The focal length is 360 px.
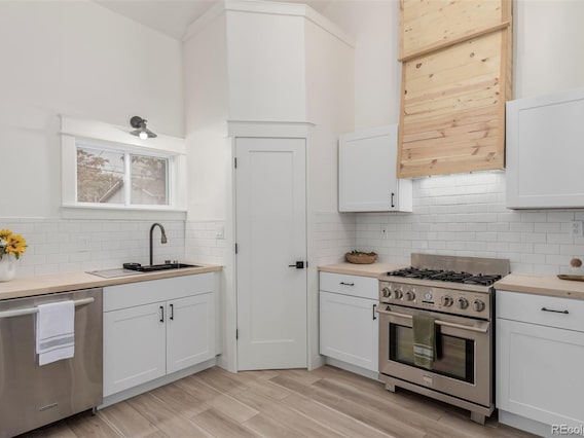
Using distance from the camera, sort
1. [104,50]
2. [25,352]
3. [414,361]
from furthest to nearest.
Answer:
[104,50] → [414,361] → [25,352]

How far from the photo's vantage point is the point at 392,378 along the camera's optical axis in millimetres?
2865

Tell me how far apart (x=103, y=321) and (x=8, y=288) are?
0.62m

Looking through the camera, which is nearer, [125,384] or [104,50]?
[125,384]

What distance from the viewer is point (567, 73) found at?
8.97 feet

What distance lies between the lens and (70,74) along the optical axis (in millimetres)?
3069

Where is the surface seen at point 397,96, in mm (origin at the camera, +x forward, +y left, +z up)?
(3656, -1076, 1255)

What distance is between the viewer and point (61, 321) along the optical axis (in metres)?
2.31

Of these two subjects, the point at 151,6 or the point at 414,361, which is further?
the point at 151,6

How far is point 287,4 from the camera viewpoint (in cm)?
328

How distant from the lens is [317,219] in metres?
3.45

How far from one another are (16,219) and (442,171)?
11.2ft

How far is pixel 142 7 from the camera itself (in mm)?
3442

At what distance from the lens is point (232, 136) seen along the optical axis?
129 inches

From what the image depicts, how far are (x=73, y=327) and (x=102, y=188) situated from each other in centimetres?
145

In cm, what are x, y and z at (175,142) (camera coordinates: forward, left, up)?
(379, 124, 82)

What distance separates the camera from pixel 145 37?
358cm

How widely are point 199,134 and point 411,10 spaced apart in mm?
2290

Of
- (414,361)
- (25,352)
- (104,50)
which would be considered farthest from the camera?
(104,50)

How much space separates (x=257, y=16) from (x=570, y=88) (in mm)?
2623

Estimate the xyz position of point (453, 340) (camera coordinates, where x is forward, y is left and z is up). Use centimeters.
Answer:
(256, -116, -87)

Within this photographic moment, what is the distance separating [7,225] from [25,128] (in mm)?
780

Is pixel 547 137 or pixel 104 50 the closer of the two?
pixel 547 137
